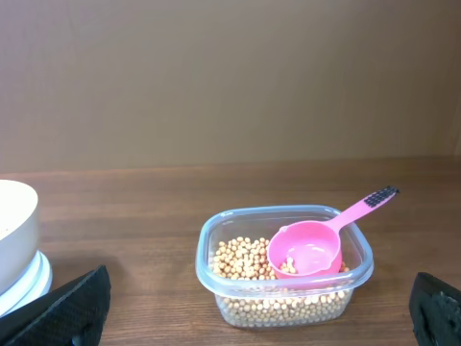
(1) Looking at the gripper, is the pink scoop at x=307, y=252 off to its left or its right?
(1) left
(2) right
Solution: 2
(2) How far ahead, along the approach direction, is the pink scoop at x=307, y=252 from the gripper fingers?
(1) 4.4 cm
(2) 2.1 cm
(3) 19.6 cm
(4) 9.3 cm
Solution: 3
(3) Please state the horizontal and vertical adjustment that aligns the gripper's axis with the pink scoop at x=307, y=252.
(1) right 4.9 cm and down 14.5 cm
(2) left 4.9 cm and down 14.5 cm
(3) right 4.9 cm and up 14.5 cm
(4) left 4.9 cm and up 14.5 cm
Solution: 1
